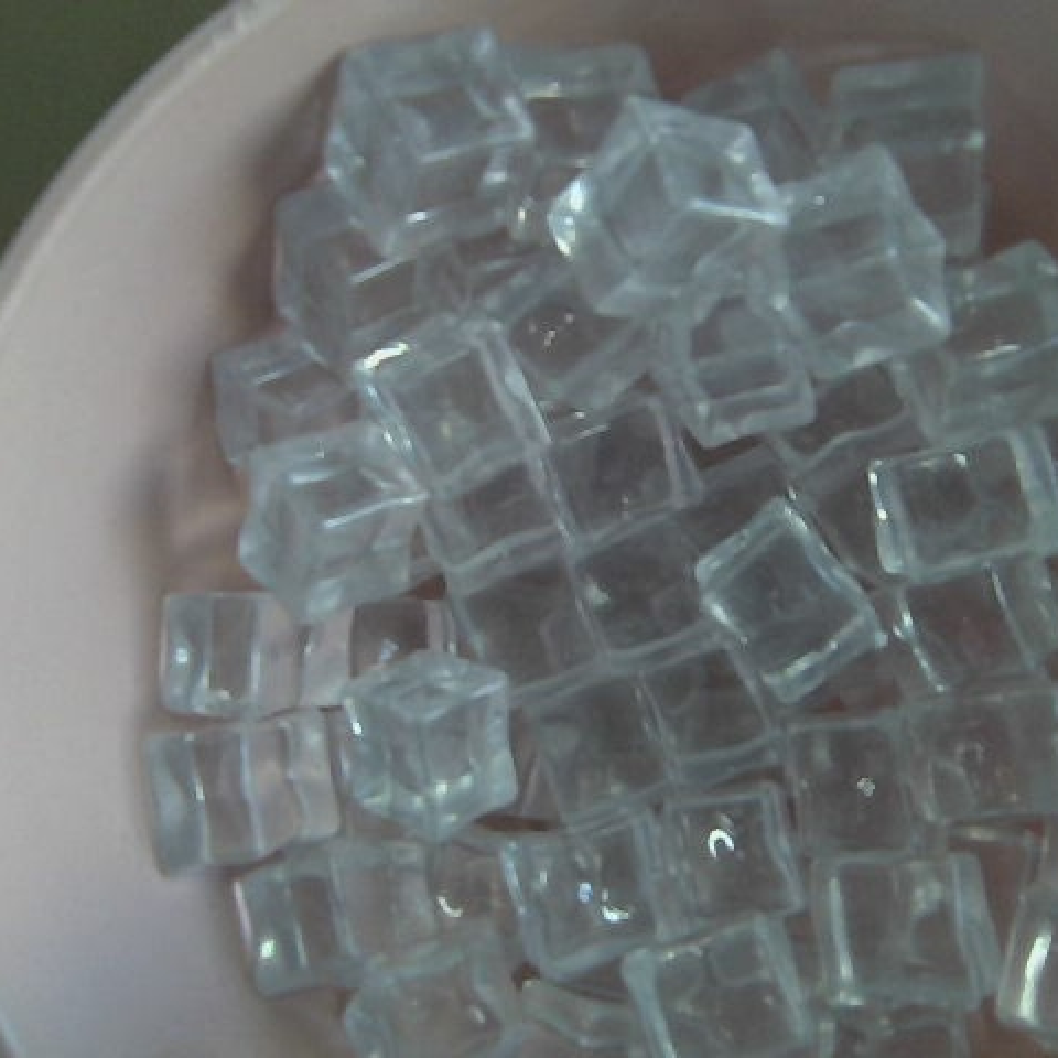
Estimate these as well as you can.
### What's the grasp width for the ice at <662, 221>? Report lengths in m. Tell me briefly.
For the ice at <662, 221>, the width is 0.027 meters.

